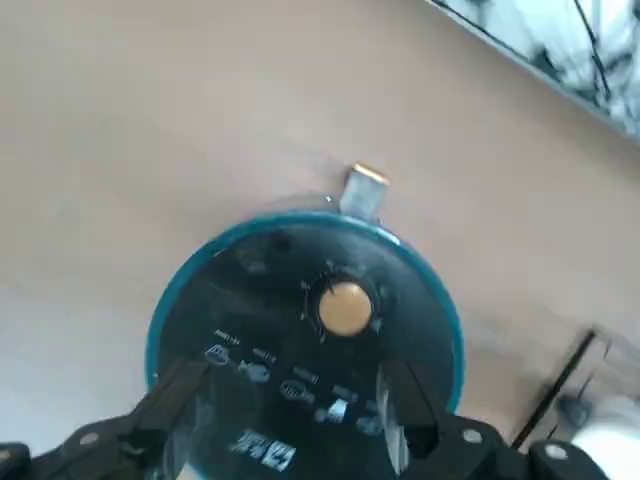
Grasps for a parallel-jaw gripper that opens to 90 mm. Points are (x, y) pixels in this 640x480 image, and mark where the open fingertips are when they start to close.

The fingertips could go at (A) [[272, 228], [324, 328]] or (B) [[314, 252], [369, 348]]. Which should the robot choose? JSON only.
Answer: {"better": "B", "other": "finger_hits_object"}

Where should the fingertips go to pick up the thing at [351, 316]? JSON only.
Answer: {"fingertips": [[297, 313], [389, 284]]}

